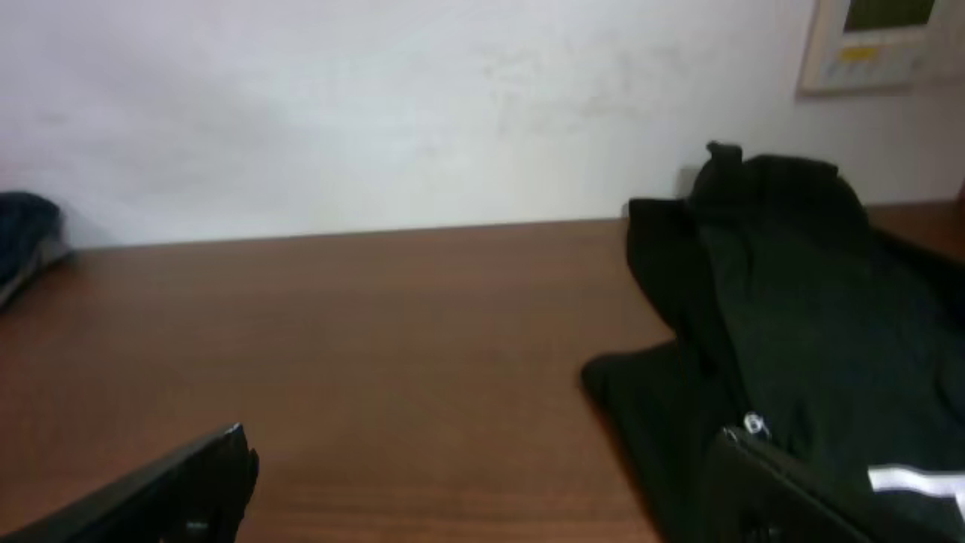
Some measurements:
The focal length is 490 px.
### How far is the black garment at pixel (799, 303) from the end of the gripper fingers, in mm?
393 millimeters

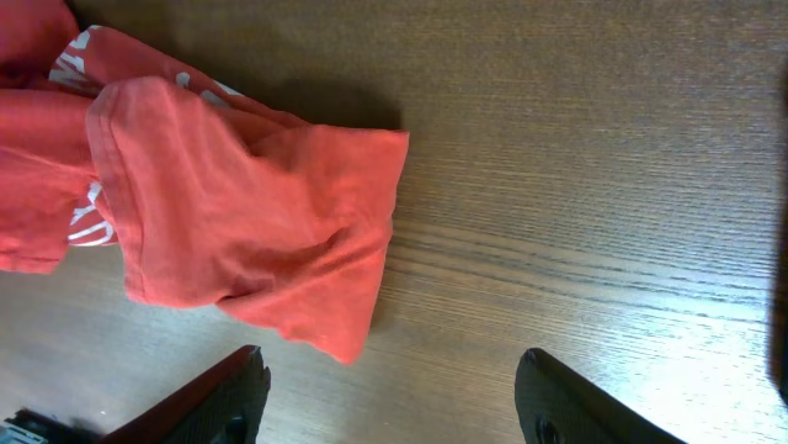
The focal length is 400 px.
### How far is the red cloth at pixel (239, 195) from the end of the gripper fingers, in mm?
156 millimeters

